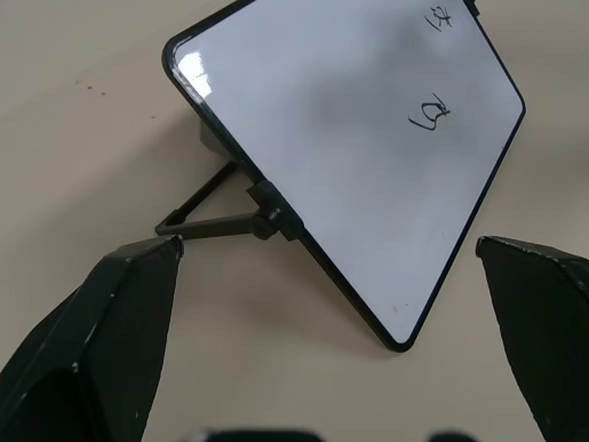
depth of point x=408, y=312 (centimetres)	23.9
measured distance point x=159, y=229 to point x=213, y=220 (centimetres)	6.0
distance camera to point x=530, y=356 (centimetres)	8.3
range to point x=420, y=310 (centimetres)	24.4
viewer distance to point x=159, y=229 (centimetres)	26.9
point x=498, y=85 depth estimate (centimetres)	33.9
point x=345, y=340 distance to camera (centimetres)	24.0
